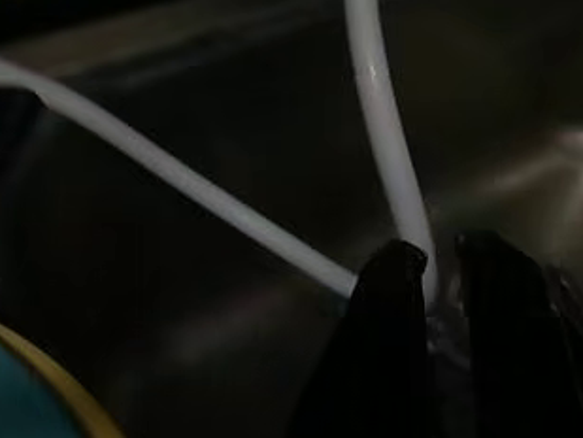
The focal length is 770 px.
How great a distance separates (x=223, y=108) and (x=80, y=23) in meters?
0.076

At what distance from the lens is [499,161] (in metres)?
0.551

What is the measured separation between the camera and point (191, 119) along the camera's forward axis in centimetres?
36.1

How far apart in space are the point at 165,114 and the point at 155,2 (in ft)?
0.162

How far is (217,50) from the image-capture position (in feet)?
1.158

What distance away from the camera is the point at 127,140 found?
0.307 m

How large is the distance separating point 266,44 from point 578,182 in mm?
309

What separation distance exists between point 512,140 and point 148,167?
324 millimetres

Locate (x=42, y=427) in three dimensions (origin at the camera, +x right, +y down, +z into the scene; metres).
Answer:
(-0.046, 0.038, 0.152)

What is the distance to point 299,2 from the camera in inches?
14.64

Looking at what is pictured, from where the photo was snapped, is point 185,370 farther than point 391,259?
Yes

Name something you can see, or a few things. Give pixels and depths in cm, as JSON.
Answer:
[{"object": "white hose", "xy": [370, 34], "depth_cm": 24.3}]

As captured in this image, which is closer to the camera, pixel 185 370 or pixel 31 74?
pixel 31 74

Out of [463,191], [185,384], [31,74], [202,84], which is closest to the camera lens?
[31,74]

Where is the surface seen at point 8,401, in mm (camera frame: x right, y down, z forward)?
(-53, 34, 155)

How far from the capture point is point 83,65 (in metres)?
0.324

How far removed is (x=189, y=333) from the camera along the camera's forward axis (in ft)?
1.422

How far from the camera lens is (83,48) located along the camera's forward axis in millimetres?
325
